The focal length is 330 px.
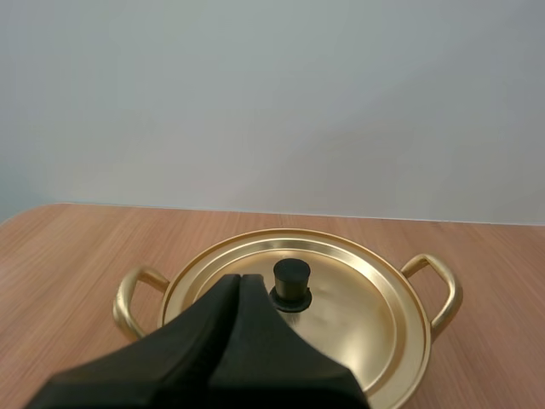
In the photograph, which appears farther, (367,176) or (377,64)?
(367,176)

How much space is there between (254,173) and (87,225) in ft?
0.715

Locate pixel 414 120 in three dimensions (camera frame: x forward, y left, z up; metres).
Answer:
(0.380, -0.156, 0.096)

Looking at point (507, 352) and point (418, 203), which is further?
point (418, 203)

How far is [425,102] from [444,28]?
7.4cm

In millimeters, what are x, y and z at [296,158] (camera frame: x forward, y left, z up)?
(409, -22, 56)

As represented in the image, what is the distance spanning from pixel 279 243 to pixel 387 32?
0.241m

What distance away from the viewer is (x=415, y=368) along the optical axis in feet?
0.575

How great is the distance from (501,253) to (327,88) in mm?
277

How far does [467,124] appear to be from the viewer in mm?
381

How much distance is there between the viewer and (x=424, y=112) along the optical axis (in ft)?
1.231

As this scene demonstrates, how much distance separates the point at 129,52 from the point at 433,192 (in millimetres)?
397

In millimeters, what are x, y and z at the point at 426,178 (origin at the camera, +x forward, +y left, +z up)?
(419, -187, 32)

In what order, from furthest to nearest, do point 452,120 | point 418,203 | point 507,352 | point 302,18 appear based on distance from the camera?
point 418,203, point 452,120, point 302,18, point 507,352

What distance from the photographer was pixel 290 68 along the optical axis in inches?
13.96

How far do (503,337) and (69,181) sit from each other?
517 mm

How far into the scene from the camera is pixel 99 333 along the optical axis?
0.892 ft

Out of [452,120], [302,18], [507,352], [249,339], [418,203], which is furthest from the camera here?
[418,203]

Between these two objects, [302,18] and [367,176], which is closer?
[302,18]

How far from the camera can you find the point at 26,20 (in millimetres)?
337

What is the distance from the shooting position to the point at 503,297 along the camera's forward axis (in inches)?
12.57

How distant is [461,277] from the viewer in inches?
13.53

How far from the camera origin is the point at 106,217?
427 millimetres
